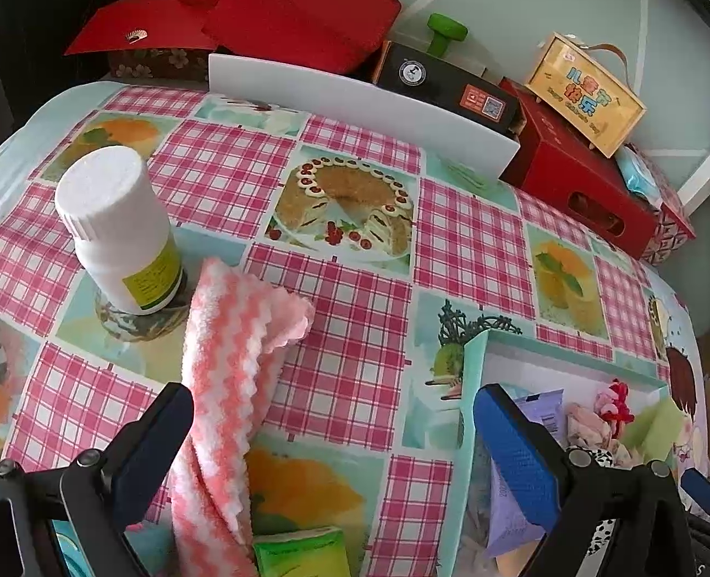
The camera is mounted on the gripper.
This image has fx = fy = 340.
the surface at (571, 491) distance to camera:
5.6 centimeters.
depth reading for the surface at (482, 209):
30.9 centimeters.
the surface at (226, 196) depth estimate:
24.5 centimeters.
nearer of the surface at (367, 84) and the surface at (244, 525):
The surface at (244, 525).
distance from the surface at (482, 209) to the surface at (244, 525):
31.8 centimeters.
